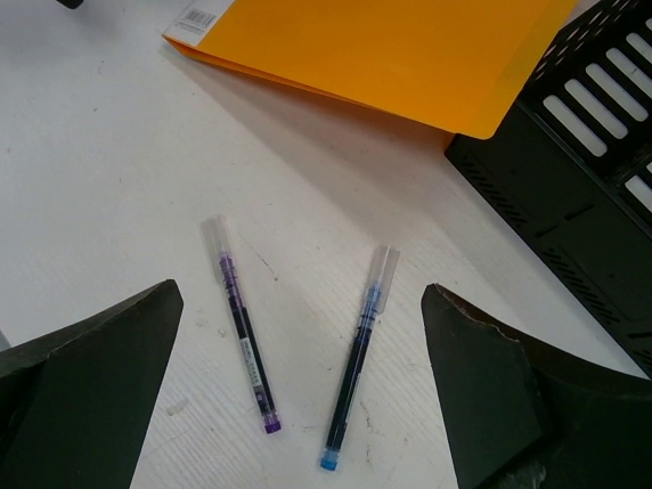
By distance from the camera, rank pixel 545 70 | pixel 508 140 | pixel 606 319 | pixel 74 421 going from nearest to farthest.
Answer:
pixel 74 421, pixel 508 140, pixel 606 319, pixel 545 70

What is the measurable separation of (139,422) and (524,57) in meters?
0.25

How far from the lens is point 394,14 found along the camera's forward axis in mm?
276

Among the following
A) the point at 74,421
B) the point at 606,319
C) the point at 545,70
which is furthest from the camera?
the point at 545,70

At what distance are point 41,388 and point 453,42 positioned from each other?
10.13 inches

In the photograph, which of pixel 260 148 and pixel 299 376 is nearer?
pixel 299 376

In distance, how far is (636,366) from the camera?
0.29 m

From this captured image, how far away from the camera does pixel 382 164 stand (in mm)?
319

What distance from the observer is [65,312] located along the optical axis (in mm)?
283

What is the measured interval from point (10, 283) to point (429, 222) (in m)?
0.28

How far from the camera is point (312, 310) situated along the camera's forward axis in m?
0.29

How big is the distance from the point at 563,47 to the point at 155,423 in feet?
1.15

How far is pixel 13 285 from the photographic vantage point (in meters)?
0.29

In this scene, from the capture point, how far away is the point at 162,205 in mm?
305

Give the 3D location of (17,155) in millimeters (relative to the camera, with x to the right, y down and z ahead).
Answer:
(-219, -63, 311)

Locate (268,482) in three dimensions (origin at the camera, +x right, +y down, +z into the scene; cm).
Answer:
(-3.4, 14.1, 26.1)

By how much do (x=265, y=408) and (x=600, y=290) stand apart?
8.50 inches

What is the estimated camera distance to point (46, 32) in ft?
1.11

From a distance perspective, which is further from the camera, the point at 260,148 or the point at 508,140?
the point at 260,148

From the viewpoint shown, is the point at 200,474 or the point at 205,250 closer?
the point at 200,474

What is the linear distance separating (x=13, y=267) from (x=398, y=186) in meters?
0.27

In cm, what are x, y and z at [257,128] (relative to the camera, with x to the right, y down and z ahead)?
(-5.0, -8.4, 32.3)

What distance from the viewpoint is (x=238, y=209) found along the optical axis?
30.6cm
